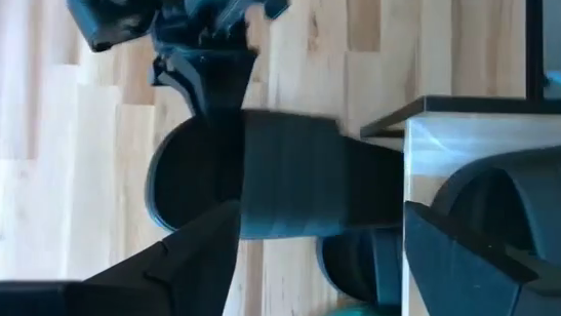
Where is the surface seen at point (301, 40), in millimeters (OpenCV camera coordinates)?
(25, -140, 395)

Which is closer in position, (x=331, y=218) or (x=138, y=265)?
(x=138, y=265)

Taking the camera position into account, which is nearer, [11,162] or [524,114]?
[524,114]

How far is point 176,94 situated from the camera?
1.287ft

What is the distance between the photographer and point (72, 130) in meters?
0.39

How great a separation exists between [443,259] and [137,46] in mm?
407

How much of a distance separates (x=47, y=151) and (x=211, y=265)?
39.9cm

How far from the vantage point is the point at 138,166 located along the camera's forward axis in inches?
15.31

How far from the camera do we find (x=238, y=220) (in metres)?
0.10

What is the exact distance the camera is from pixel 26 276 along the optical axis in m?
0.38

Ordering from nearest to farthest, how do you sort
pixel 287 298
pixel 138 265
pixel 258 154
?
pixel 138 265 → pixel 258 154 → pixel 287 298

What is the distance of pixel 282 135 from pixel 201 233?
16.2 centimetres

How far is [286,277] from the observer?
0.38 m

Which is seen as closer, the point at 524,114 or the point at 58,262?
the point at 524,114

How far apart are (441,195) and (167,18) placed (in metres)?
0.22

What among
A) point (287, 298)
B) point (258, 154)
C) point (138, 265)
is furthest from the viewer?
point (287, 298)

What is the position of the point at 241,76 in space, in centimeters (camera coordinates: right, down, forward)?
(-2.8, -5.9, 24.1)

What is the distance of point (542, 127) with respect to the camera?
232mm

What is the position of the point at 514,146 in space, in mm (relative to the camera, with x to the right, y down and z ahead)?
(173, -9, 235)

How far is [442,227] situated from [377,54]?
35.0 centimetres

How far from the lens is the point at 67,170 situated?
38.8 cm

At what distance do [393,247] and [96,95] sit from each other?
36.9 centimetres

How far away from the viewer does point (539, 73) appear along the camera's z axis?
1.283 ft
